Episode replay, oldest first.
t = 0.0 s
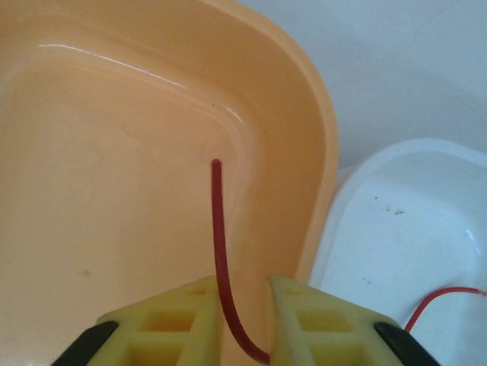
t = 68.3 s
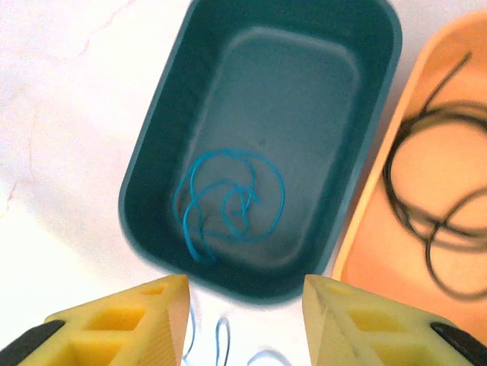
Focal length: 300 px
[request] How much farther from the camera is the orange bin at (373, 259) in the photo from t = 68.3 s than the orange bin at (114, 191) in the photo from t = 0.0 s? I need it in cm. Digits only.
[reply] 9.9
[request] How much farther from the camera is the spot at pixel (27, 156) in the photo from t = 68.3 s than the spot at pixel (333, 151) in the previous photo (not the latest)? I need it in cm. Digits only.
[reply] 22.5
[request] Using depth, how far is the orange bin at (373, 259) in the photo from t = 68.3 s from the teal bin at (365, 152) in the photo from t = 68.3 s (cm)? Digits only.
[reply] 10.0
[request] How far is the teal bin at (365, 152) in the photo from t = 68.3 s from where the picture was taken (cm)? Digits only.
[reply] 20.0
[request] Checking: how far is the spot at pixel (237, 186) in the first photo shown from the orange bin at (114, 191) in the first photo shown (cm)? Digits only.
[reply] 6.2
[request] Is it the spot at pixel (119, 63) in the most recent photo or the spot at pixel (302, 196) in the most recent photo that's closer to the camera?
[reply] spot at pixel (302, 196) in the most recent photo
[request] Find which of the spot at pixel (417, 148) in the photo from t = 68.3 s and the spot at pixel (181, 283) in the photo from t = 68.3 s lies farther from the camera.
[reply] spot at pixel (417, 148) in the photo from t = 68.3 s
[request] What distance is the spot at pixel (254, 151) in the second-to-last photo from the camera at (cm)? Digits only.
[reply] 15.9
